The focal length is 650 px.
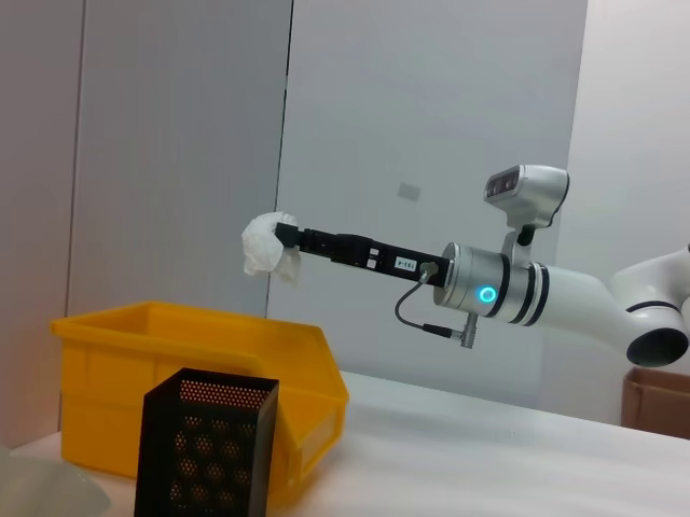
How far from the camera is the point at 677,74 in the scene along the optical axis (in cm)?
245.0

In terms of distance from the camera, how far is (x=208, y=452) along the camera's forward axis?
0.402 meters

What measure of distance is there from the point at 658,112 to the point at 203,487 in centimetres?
254.1

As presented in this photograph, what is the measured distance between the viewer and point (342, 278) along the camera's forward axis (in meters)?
0.959

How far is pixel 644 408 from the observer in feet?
7.862

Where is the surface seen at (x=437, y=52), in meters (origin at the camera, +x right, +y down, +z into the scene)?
(0.135, -0.287, 0.901)

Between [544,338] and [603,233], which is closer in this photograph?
[544,338]

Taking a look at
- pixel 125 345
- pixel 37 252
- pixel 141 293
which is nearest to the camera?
pixel 125 345

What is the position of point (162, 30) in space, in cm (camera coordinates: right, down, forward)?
(-18.4, -24.3, 69.4)

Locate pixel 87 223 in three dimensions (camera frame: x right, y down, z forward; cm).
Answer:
(-23.6, -3.6, 62.4)

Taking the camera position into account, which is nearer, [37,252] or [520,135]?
[37,252]

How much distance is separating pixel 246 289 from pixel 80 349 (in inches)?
16.36

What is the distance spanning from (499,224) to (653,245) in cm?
195.4

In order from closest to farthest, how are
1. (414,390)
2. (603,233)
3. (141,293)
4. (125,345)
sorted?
(125,345) → (141,293) → (414,390) → (603,233)

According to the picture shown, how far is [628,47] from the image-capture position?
250.6 centimetres

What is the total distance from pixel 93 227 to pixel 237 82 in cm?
31.1

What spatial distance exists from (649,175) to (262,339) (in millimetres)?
2323

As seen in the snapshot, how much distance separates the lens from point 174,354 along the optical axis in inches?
19.65

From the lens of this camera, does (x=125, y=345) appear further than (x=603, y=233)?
No

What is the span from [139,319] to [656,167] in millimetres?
2377

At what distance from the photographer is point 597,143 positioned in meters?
2.577

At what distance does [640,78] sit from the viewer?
2.498 metres

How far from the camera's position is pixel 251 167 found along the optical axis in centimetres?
90.5
